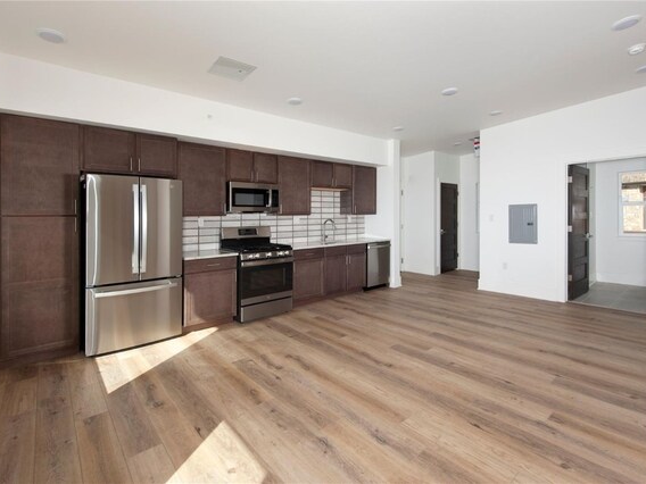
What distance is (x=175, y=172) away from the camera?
3.96 m

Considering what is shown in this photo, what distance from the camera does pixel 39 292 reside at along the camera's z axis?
3182mm

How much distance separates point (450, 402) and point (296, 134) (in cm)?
389

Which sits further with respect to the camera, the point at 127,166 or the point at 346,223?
the point at 346,223

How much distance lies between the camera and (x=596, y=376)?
2756 mm

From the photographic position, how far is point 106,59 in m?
3.11

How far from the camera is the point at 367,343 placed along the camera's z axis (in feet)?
11.7

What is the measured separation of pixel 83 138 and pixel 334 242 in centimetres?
374

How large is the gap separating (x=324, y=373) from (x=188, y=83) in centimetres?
318

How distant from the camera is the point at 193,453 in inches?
76.2

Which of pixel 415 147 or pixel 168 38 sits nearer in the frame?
pixel 168 38

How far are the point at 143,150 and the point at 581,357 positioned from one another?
474 cm

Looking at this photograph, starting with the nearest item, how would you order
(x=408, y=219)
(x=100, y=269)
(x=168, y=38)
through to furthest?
(x=168, y=38), (x=100, y=269), (x=408, y=219)

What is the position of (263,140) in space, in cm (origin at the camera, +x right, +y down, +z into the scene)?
(-79, -134, 462)

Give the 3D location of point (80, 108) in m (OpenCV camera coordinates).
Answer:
(-2.27, -1.25, 3.29)

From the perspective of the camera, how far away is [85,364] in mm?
3166

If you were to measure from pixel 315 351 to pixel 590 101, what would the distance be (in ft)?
15.8

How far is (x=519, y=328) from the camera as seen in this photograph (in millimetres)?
3951

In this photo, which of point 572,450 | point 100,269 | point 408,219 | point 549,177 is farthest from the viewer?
point 408,219

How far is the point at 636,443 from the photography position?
195cm

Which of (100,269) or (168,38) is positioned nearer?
(168,38)

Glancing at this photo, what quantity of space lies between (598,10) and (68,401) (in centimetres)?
474

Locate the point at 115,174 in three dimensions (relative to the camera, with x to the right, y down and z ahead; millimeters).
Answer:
(-2111, -690, 3583)
